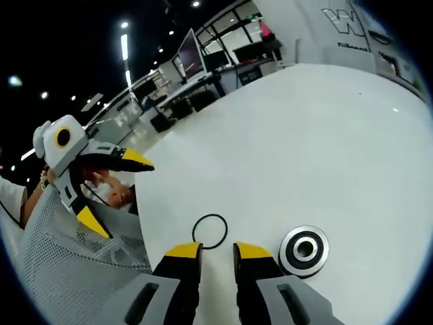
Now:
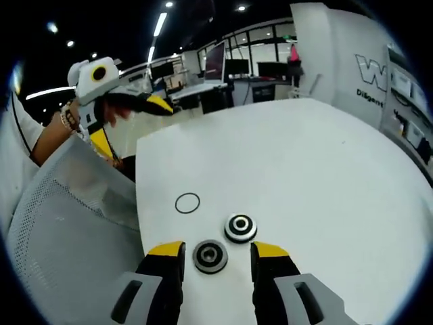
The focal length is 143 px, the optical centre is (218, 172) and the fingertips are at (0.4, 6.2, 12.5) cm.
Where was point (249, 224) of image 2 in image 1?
[319, 248]
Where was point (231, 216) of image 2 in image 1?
[287, 239]
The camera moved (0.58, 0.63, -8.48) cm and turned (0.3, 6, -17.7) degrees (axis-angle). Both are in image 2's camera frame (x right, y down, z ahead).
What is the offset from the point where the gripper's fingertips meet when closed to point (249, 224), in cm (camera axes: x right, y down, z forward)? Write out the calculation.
In image 1: (319, 248)
Lens distortion: too large to triangulate
Estimated depth ~ 17.1 cm
Right of the camera ~ 4.0 cm
Down from the camera ~ 6.7 cm
Offset = (right, down, depth) - fingertips = (4.0, 6.7, 17.1) - (0.4, 6.2, 12.5) = (3.6, 0.5, 4.6) cm
Between the fingers? no
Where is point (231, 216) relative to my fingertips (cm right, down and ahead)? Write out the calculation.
In image 1: (287, 239)
Lens distortion: too large to triangulate
Estimated depth ~ 18.5 cm
Right of the camera ~ 1.8 cm
Down from the camera ~ 5.9 cm
Offset = (right, down, depth) - fingertips = (1.8, 5.9, 18.5) - (0.4, 6.2, 12.5) = (1.4, -0.3, 6.0) cm
Between the fingers? no
